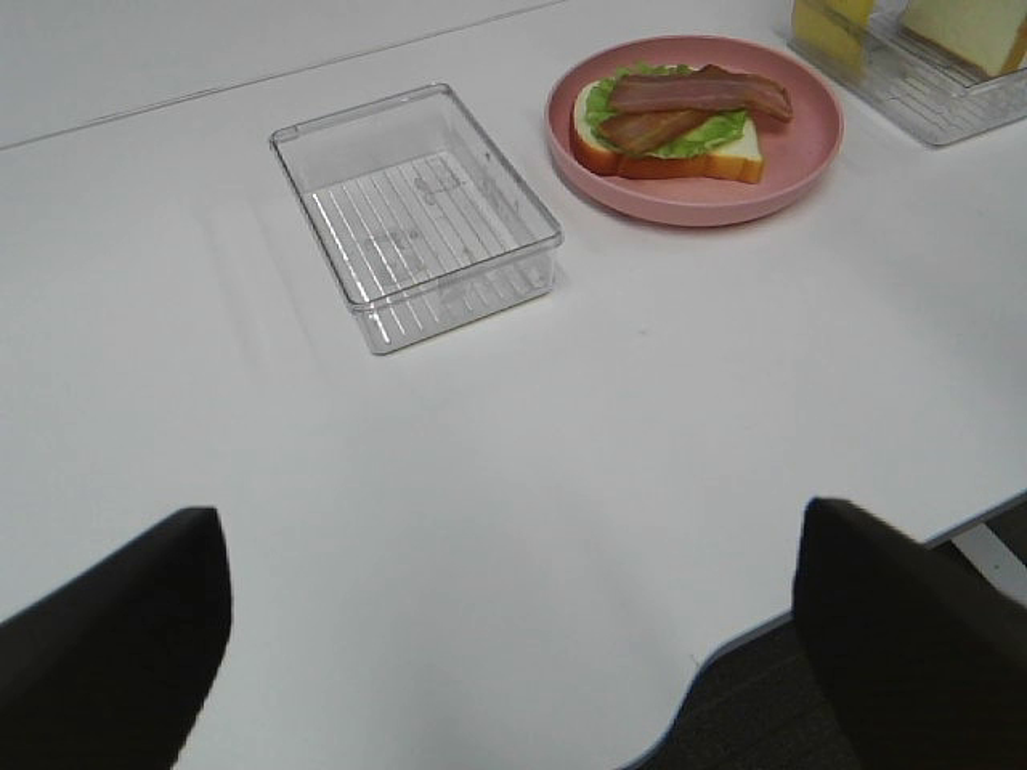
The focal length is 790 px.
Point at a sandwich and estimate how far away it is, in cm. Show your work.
Pixel: (647, 121)
Opposite edges: (571, 117), (755, 124)
Apparent span = √((755 − 571)² + (124 − 117)²) = 184 px
Real span ≈ 13.1 cm
Depth = focal length × real span / apparent span = 790 × 13.1 / 184 = 56.2 cm
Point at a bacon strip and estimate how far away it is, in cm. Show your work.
Pixel: (714, 89)
Opposite edges: (615, 86), (787, 95)
Apparent span = √((787 − 615)² + (95 − 86)²) = 172 px
Real span ≈ 12.5 cm
Depth = focal length × real span / apparent span = 790 × 12.5 / 172 = 57.4 cm
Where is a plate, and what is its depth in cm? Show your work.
Pixel: (799, 148)
Opposite edges: (548, 130), (843, 130)
Apparent span = 843 − 548 = 295 px
Real span ≈ 20.5 cm
Depth = focal length × real span / apparent span = 790 × 20.5 / 295 = 54.9 cm
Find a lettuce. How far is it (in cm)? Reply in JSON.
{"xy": [722, 129], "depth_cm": 55.5}
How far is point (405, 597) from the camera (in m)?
0.374
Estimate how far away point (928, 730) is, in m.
0.088
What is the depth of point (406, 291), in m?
0.446
